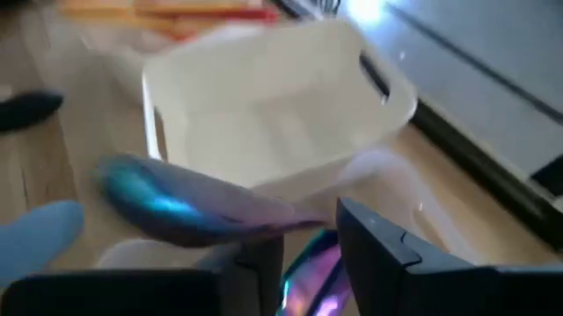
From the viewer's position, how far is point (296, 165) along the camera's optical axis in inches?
10.72

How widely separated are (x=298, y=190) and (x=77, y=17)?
28.4 cm

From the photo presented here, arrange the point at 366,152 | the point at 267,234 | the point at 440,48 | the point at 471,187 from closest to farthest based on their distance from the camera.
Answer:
the point at 267,234
the point at 366,152
the point at 471,187
the point at 440,48

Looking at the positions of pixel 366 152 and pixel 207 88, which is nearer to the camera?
pixel 366 152

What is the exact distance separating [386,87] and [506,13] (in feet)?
7.32

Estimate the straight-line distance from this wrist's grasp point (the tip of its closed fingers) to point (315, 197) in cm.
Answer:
14.8

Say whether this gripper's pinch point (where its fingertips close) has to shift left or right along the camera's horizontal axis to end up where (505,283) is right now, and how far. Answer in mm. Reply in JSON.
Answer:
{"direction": "right", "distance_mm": 16}

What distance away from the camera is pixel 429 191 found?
25.4 centimetres

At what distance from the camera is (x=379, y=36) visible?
174.0 cm

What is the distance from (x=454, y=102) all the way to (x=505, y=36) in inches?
27.38

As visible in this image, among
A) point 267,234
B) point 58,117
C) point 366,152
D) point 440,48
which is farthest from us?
point 440,48

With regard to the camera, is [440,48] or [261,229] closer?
[261,229]

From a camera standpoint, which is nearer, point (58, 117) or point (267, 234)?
point (267, 234)

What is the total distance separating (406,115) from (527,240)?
0.485 feet

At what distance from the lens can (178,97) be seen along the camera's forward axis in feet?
0.88

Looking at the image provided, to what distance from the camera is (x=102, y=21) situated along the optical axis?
29.8 centimetres

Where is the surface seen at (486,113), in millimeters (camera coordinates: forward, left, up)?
(1390, -985, 220)

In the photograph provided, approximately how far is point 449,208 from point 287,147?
0.16 meters

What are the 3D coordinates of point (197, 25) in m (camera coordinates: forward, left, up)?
(0.332, 0.105, 0.157)

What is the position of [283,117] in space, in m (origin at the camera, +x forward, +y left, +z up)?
(0.306, 0.003, 0.044)

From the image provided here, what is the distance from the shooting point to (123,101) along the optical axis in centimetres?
33.3

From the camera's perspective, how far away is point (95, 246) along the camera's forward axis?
242mm

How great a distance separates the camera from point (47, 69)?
370mm

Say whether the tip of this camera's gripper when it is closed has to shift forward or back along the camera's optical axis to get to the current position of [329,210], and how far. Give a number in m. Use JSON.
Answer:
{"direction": "forward", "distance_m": 0.140}

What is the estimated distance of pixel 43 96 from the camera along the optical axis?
32.9cm

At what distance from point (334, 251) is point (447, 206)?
12.4 cm

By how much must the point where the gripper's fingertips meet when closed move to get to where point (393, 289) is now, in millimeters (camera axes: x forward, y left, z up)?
(-47, -13, -10)
